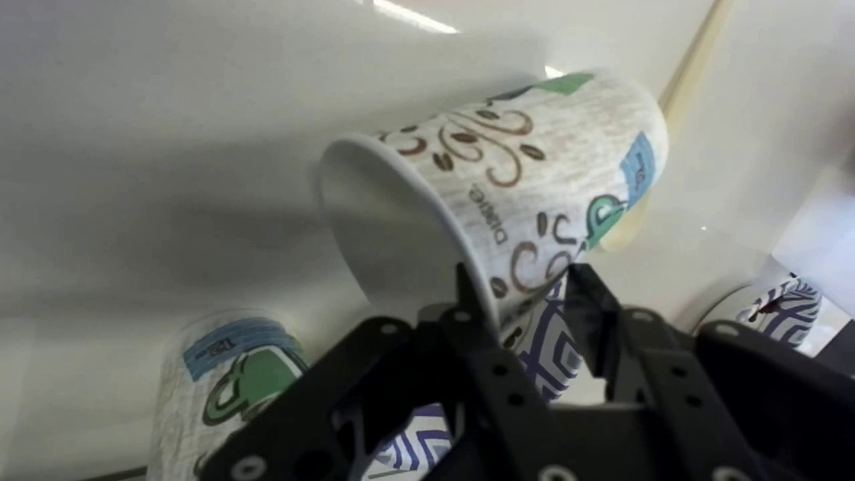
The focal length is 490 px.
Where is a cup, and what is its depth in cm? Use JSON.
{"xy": [494, 188], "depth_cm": 13.5}
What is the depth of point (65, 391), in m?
0.201
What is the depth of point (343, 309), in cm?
24.1
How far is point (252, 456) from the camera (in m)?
0.081
